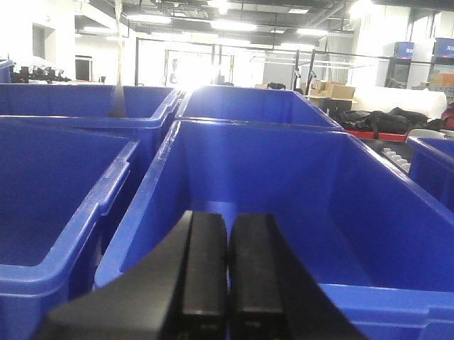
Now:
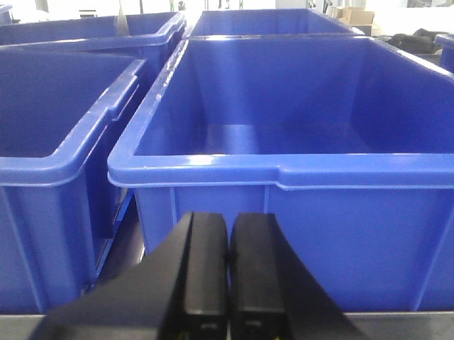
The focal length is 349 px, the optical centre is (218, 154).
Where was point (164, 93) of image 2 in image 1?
[154, 189]
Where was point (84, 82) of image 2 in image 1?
[76, 157]
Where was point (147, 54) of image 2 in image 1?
[141, 135]
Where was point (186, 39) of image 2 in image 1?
[179, 120]
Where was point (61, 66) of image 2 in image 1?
[55, 140]
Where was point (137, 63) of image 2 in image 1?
[130, 146]
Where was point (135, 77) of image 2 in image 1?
[127, 164]
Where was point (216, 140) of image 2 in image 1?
hidden
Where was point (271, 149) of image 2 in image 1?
hidden
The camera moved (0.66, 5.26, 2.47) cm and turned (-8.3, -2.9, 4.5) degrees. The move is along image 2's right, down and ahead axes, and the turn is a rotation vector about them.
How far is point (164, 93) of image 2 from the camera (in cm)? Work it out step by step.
In image 1: (154, 189)
Lens distortion: small
Corrected for the turn = (154, 189) rotated by (8.3, 2.9, -4.5) degrees = (173, 142)
Parallax in y = 142 - 93 = 49 px
Pixels from centre = 142 - 154 = -12 px
Depth = (focal length * move down - pixels from centre * move ahead) / parallax = (349 * 5.26 - (-12) * 2.47) / 49 = (1835.74 - (-29.64)) / 49 = 1865.38 / 49 = 38.1 cm
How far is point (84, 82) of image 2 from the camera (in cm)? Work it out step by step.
In image 1: (76, 157)
Lens distortion: small
Corrected for the turn = (76, 157) rotated by (8.3, 2.9, -4.5) degrees = (94, 117)
Parallax in y = 117 - 82 = 35 px
Pixels from centre = 117 - 154 = -37 px
Depth = (focal length * move down - pixels from centre * move ahead) / parallax = (349 * 5.26 - (-37) * 2.47) / 35 = (1835.74 - (-91.39)) / 35 = 1927.13 / 35 = 55.1 cm
